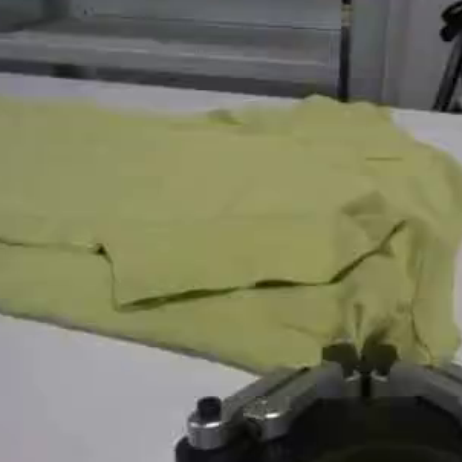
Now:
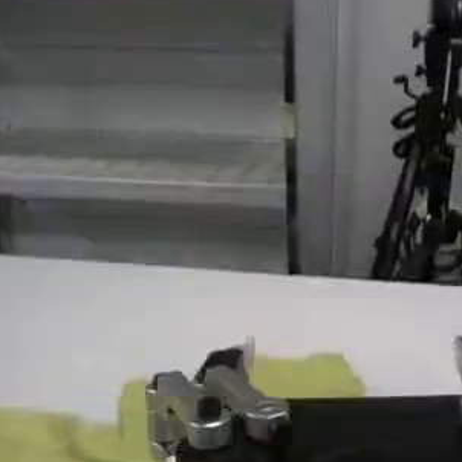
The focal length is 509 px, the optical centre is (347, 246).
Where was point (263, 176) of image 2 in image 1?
[316, 57]
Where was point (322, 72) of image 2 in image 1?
out of view
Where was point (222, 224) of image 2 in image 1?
hidden
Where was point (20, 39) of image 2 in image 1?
out of view
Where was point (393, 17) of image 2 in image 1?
out of view
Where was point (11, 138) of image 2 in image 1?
[87, 21]
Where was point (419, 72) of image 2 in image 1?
out of view
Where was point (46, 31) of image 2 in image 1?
out of view
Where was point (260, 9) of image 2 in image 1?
out of view
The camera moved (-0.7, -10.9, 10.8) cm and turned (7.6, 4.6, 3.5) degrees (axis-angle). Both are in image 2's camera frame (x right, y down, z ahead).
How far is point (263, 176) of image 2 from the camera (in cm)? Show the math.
Same point in image 1: (316, 57)
Lens distortion: small
Corrected for the turn = (316, 57) rotated by (-7.6, -4.6, -3.5) degrees = (268, 133)
Parallax in y = 133 − 176 = -43 px
Pixels from centre = 133 − 246 = -113 px
Depth = (focal length × move down − pixels from centre × move ahead) / parallax = (509 × (-10.9) − (-113) × 10.8) / (-43) = (-5548.1 − (-1220.4)) / (-43) = -4327.7 / (-43) = 100.6 cm
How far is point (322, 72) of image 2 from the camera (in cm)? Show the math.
Same point in image 1: out of view, so can't triangulate
Depth ≈ 94.3 cm
